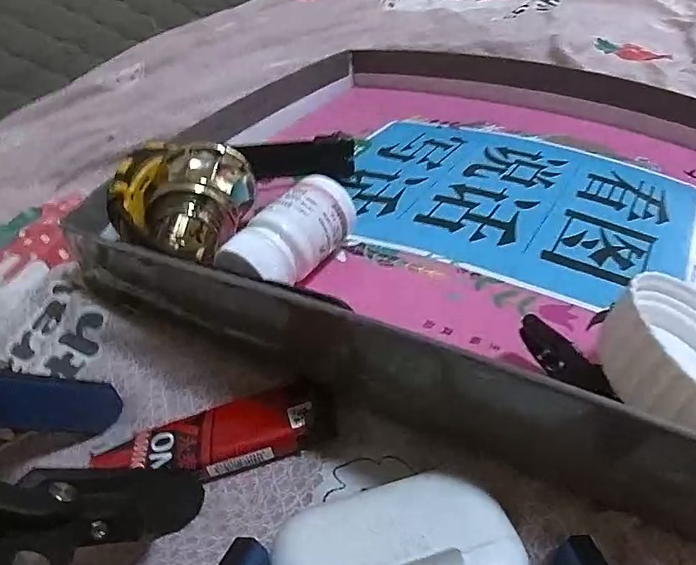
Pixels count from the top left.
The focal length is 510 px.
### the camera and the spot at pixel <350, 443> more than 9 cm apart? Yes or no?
yes

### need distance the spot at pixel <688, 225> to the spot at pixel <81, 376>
24.9 cm

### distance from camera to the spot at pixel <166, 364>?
17.4 cm

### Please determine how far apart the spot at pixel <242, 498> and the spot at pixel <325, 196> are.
10.1 cm

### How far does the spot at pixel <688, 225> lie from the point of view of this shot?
17.7 cm

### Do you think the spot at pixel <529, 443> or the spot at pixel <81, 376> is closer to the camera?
the spot at pixel <529, 443>

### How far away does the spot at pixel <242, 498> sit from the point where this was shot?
13.2 cm

